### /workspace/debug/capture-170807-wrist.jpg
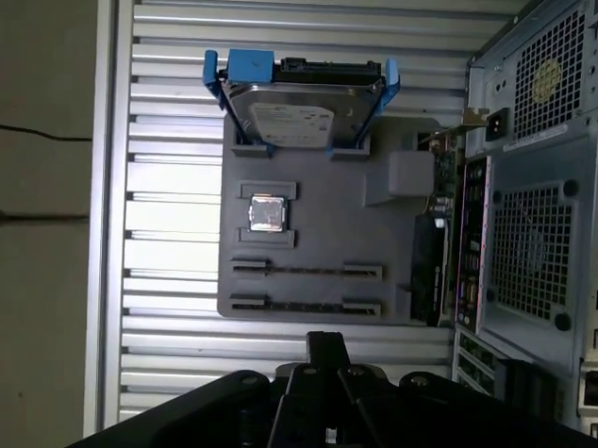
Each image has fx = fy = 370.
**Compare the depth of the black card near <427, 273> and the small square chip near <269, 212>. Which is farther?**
The small square chip

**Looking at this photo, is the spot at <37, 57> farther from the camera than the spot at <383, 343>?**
Yes

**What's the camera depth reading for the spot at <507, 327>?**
28.1 centimetres

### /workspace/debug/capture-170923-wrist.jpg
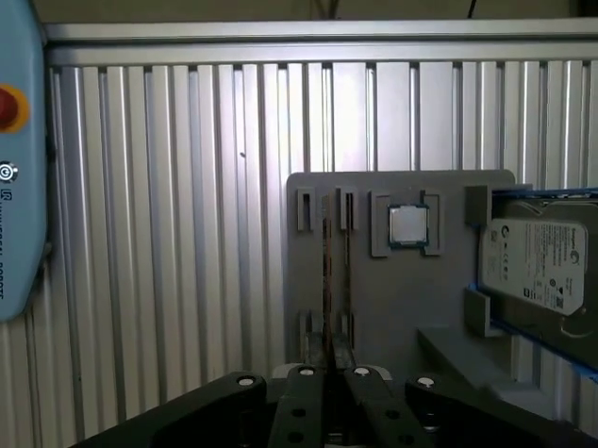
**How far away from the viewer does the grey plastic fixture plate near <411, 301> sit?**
33.9 centimetres

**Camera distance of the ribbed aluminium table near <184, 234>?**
33.7 centimetres

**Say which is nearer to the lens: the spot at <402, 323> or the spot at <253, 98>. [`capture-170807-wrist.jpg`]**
The spot at <253, 98>

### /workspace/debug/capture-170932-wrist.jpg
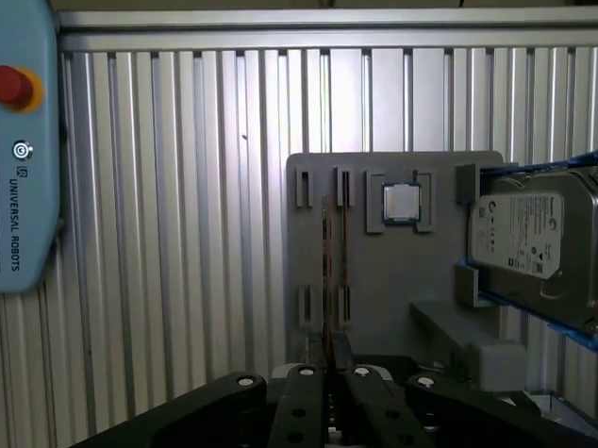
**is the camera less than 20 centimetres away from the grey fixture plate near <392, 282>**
No

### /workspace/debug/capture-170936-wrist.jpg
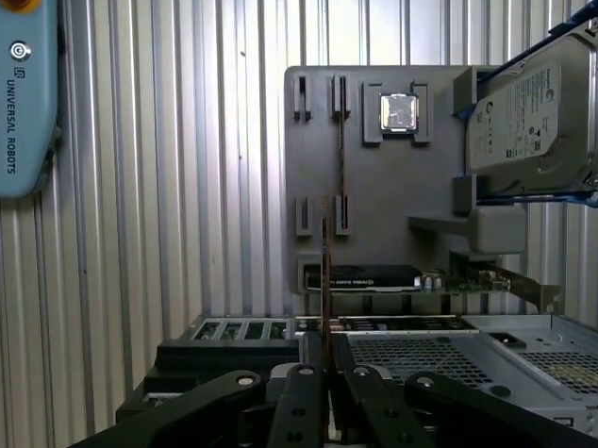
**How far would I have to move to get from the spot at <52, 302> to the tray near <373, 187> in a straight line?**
33.3 centimetres

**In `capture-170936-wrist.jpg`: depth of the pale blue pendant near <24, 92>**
31.6 centimetres

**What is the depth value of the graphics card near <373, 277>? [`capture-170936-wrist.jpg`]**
28.8 centimetres

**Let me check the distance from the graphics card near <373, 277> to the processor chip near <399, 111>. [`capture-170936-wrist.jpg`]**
15.7 centimetres

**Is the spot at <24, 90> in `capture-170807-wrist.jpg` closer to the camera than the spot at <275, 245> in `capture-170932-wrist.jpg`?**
No

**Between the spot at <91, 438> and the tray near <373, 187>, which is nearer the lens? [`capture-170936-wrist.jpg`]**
The spot at <91, 438>

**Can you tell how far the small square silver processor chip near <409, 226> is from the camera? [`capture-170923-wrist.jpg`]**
32.3 centimetres

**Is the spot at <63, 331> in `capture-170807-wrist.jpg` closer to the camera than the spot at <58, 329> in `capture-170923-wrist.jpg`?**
No

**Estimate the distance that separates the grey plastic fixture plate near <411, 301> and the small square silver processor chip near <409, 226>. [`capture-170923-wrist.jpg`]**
7.0 centimetres

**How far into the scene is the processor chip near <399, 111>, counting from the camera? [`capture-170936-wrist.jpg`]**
34.1 centimetres

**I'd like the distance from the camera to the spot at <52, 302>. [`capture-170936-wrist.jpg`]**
36.1 centimetres

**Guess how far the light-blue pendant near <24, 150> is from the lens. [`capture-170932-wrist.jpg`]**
31.2 centimetres

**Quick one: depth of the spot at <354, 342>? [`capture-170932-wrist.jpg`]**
36.0 centimetres

